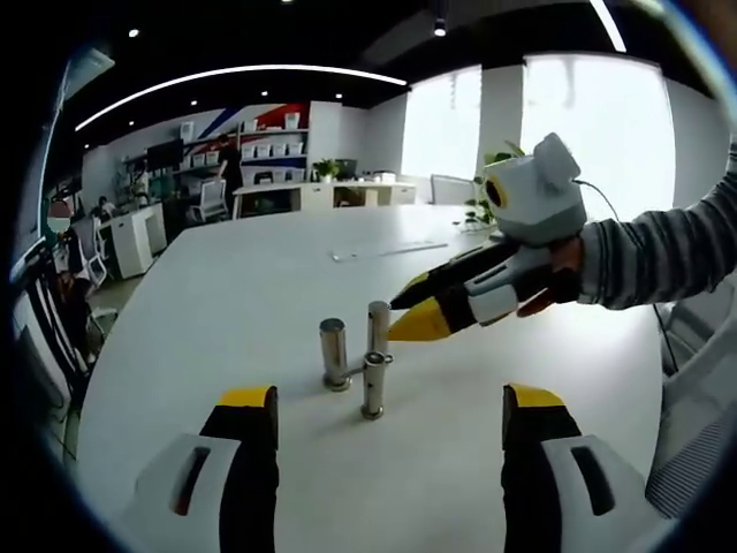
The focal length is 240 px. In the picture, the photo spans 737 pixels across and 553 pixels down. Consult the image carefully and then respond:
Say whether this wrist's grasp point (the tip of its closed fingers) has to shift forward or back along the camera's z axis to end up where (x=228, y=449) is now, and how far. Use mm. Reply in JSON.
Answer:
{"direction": "back", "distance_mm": 64}

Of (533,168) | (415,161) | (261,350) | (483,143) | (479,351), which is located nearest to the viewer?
(533,168)

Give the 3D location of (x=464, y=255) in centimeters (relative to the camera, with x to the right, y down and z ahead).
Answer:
(7.4, -2.4, 21.6)

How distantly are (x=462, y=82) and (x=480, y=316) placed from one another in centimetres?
395.4

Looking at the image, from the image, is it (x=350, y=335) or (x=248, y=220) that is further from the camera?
(x=248, y=220)

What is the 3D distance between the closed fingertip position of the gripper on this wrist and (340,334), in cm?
7.3

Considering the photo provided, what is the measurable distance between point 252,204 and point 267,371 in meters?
4.42

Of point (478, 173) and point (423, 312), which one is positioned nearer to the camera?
point (423, 312)

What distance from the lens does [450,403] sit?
0.616ft

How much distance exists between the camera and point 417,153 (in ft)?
12.39

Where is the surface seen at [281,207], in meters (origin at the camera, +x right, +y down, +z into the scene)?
(-1.849, -1.322, 3.970)

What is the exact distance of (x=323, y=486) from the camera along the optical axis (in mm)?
115

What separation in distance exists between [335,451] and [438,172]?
12.768 feet

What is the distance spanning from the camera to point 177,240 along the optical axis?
23.30 inches

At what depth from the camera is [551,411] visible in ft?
0.23

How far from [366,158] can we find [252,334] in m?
5.69

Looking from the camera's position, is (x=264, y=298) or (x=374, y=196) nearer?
(x=264, y=298)

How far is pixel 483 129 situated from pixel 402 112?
6.966ft

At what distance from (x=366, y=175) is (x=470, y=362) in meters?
4.05

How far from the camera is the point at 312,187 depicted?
8.637 feet

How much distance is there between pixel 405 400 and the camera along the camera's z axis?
191mm

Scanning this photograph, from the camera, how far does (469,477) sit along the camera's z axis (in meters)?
0.12

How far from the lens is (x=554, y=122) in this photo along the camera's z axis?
1.71m

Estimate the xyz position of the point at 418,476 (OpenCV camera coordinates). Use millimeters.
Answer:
(23, 133, 127)

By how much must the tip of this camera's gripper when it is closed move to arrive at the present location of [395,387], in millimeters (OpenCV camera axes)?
(6, 36, 88)

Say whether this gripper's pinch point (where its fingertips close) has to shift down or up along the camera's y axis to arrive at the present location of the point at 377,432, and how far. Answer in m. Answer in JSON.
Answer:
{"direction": "down", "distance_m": 0.057}

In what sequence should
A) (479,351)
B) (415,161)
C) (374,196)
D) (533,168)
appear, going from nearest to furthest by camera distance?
(533,168)
(479,351)
(374,196)
(415,161)
